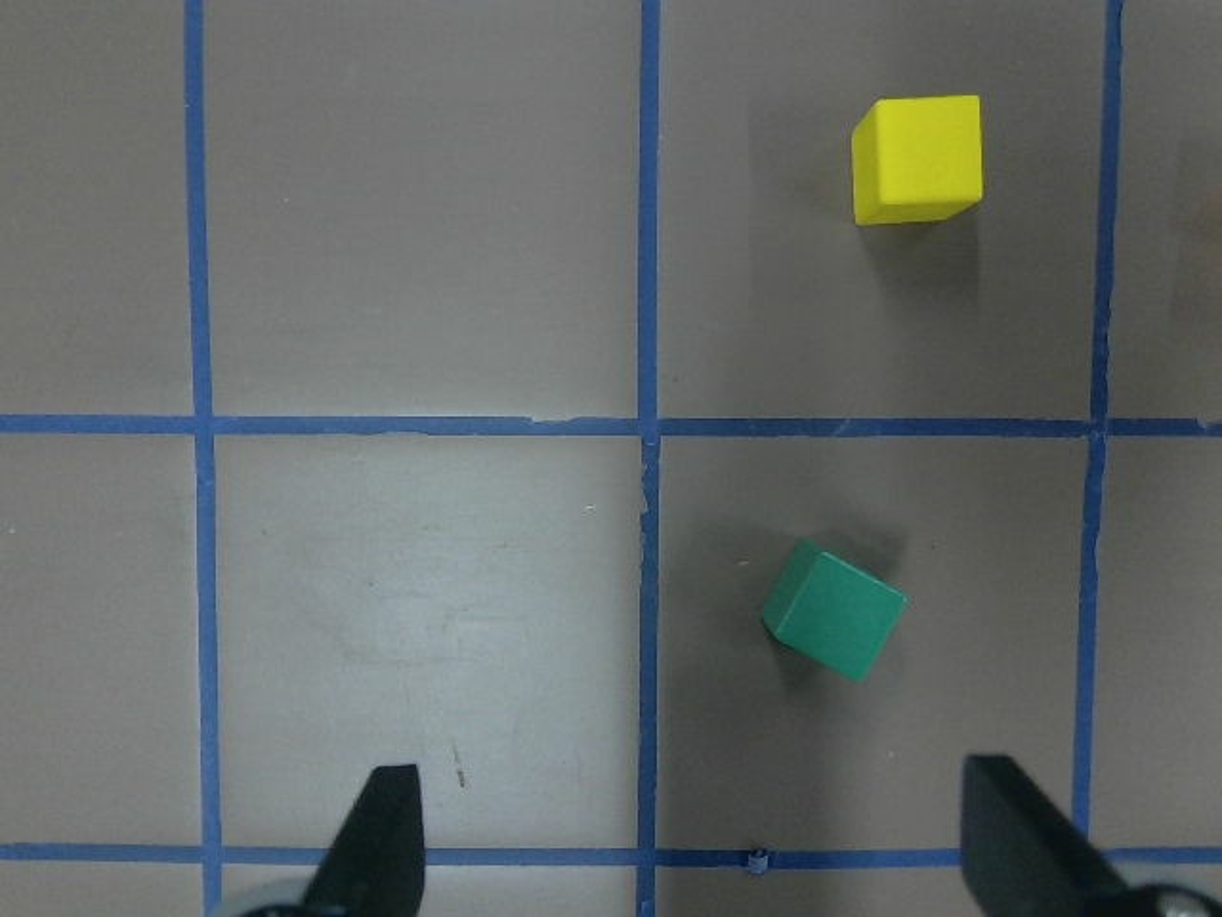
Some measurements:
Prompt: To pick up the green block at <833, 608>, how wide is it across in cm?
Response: 6.4 cm

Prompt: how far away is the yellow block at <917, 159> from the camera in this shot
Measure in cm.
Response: 41.8 cm

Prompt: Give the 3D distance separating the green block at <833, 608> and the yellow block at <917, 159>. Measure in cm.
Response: 21.7 cm

